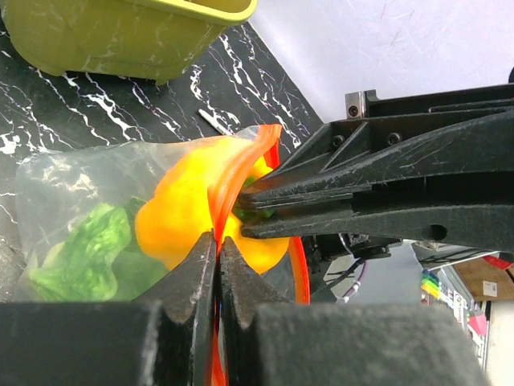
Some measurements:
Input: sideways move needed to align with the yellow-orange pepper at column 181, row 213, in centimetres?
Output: left: 1.7 cm
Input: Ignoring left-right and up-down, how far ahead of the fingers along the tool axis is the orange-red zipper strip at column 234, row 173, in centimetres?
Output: around 1.8 cm
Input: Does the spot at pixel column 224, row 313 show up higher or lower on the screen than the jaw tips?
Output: lower
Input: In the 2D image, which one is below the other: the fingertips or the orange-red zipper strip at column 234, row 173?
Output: the fingertips
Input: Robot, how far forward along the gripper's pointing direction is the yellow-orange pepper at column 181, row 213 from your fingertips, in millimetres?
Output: around 15 mm
